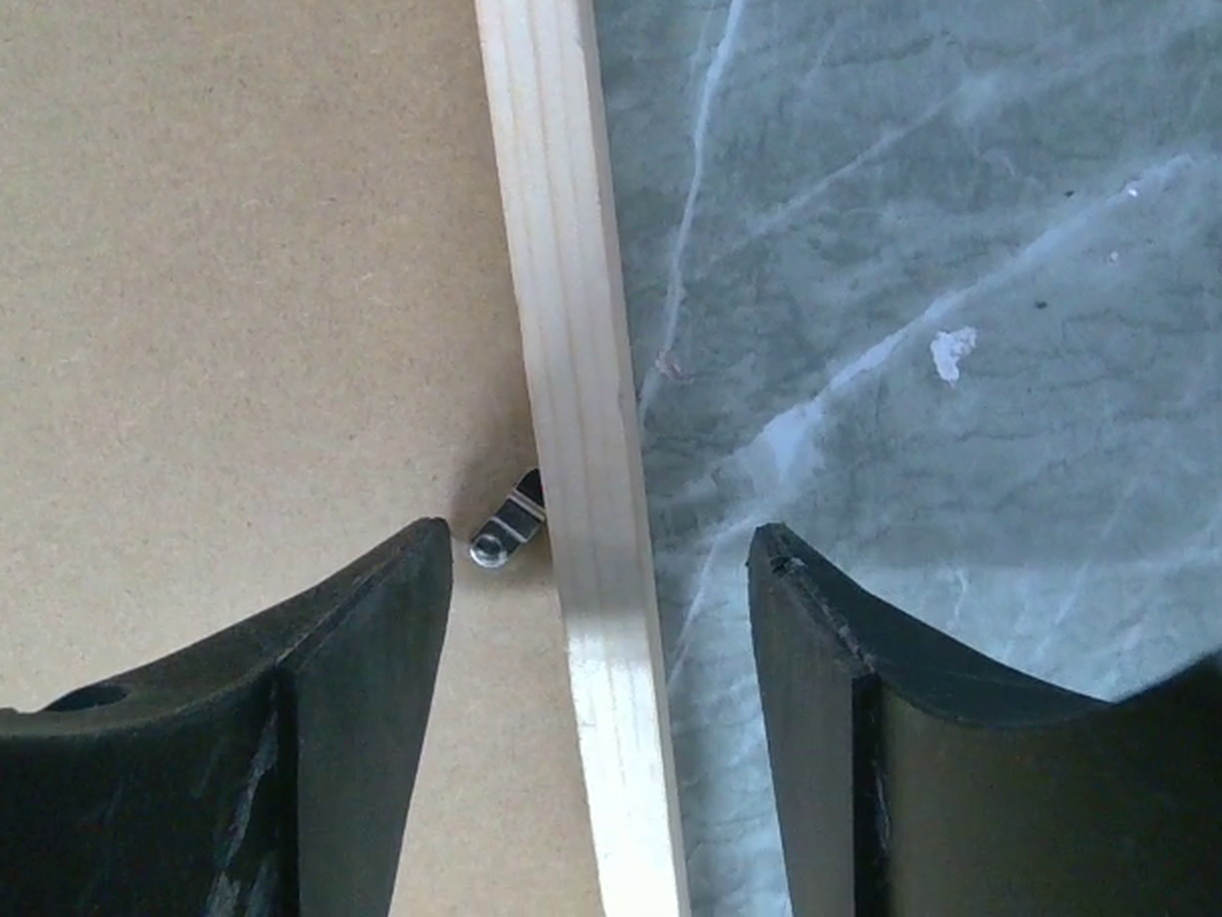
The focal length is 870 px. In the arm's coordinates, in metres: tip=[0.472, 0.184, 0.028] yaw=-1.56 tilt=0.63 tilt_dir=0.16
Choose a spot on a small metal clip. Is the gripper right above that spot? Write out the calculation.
Small metal clip: pixel (513, 525)
Where the gripper would land: (601, 534)
Error right in the picture ~ -0.018 m
Error up in the picture ~ -0.004 m
Picture right, in the arm's axes = (cos(yaw), sin(yaw)) = (cos(-1.56), sin(-1.56)) = (0.011, -1.000)
Picture up, in the arm's axes = (-sin(yaw), cos(yaw)) = (1.000, 0.011)
Move = error right * picture right + error up * picture up = -0.018 * (0.011, -1.000) + (-0.004) * (1.000, 0.011) = (-0.004, 0.018) m
New position = tip + move = (0.472, 0.184) + (-0.004, 0.018) = (0.468, 0.202) m
Length of the move = sqrt((-0.004)**2 + 0.018**2) = 0.018 m
Lined up (within 0.02 m)? 0.018 < 0.02, so yes
